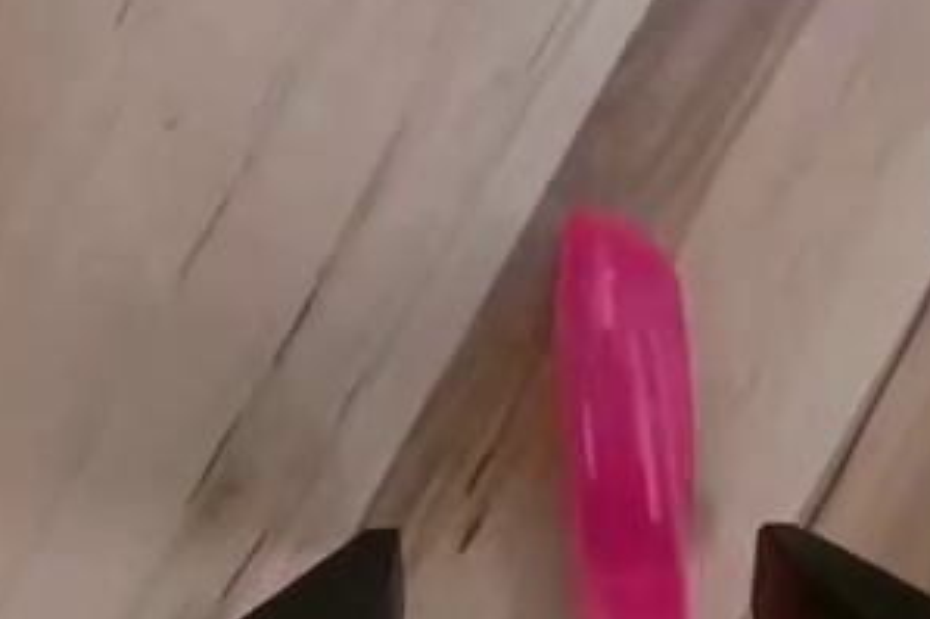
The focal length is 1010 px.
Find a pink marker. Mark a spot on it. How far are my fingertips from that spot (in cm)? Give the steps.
Where the fingertips would meet: pixel (595, 565), depth ≈ 10.9 cm
Pink marker: pixel (626, 595), depth ≈ 11.2 cm
Ahead = object depth - fingertip depth = 11.2 - 10.9 = 0.3 cm
Right of the fingertips ≈ 0.4 cm
Down from the fingertips ≈ 0.4 cm
Straight-line distance = √(ahead² + right² + down²) = √(0.3² + 0.4² + 0.4²) = 0.6 cm
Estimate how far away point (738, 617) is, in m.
0.119
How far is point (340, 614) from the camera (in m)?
0.083
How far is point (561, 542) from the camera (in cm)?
11.8
